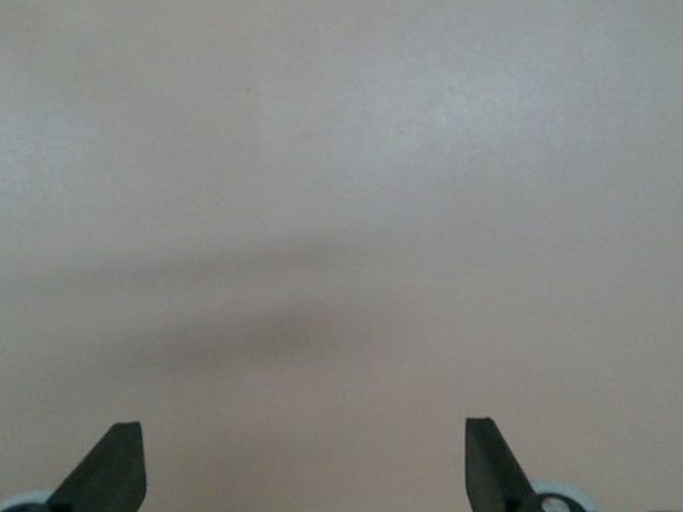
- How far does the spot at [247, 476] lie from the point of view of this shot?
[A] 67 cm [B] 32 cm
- A
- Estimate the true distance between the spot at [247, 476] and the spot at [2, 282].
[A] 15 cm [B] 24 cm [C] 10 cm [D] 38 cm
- D
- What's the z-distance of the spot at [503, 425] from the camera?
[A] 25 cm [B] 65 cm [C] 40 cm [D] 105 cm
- B
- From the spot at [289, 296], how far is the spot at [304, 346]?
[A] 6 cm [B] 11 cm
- A
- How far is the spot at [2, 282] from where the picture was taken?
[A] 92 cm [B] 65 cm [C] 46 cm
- B
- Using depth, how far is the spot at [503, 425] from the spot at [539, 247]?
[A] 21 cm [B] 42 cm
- A
